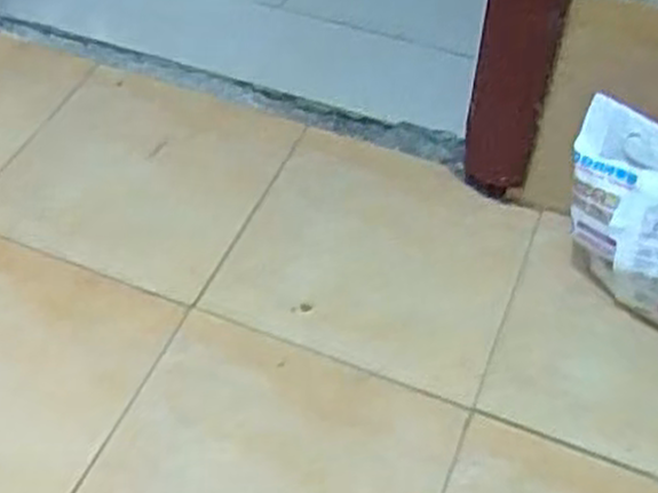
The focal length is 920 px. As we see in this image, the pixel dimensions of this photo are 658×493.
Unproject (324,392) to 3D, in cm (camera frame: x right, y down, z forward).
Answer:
(-0.5, 14.3, 90.3)

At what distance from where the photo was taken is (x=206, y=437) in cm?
89.3

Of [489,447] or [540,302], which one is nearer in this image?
[489,447]

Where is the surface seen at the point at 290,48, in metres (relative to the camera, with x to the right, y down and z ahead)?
(-0.065, -0.333, 1.527)

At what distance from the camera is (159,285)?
96.0 centimetres

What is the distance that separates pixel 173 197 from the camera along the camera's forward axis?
1052 mm

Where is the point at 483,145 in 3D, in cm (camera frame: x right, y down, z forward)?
(17.5, -11.4, 103.9)

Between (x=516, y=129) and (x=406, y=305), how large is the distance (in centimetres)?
23.0

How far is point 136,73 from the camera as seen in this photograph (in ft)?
3.939

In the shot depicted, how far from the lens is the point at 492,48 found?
0.956 m

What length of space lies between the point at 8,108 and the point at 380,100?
64.6 cm

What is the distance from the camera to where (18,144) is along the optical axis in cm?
112.6

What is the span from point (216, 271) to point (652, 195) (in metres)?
0.441

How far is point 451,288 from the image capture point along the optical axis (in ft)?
3.195

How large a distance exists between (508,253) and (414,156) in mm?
188

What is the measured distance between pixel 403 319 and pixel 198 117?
404 millimetres

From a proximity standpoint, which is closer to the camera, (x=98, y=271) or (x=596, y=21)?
(x=596, y=21)

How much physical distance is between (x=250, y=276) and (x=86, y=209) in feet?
0.702

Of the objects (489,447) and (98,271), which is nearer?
(489,447)

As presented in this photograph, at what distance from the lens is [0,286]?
97.1cm

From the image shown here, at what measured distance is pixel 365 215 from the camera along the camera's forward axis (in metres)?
1.027
